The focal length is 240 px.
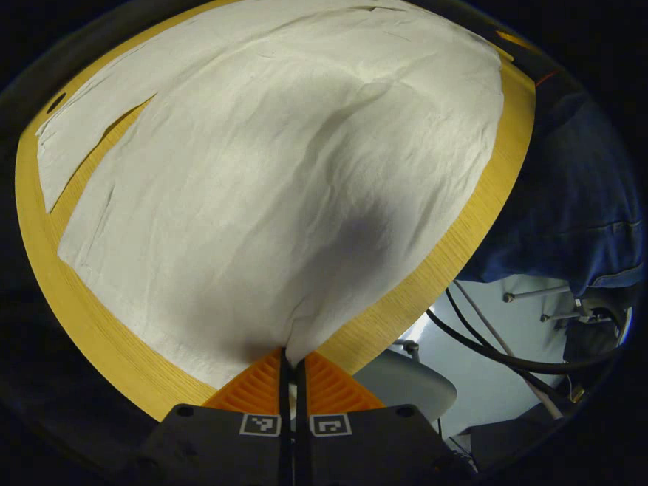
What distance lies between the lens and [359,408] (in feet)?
0.235

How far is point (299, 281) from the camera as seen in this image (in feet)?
0.419

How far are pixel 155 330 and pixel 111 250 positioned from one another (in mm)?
70

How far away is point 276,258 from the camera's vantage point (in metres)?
0.125

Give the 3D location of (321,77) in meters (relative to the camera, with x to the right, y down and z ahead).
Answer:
(0.004, -0.138, 0.134)

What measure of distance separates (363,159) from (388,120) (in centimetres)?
4.3

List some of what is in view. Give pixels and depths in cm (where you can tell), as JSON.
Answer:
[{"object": "grey seat", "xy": [411, 382], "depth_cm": 34.3}, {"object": "yellow wooden table", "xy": [42, 235]}]

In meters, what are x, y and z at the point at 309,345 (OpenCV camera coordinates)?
(-0.007, 0.065, 0.121)

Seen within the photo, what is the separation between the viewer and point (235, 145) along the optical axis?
0.125 metres

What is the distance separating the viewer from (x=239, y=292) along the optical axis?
122 millimetres

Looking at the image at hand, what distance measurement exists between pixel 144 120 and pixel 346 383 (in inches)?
9.40

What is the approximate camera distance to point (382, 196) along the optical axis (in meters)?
0.132

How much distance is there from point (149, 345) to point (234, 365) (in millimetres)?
63

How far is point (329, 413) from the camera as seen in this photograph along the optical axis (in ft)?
0.224

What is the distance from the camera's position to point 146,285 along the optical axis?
115 millimetres
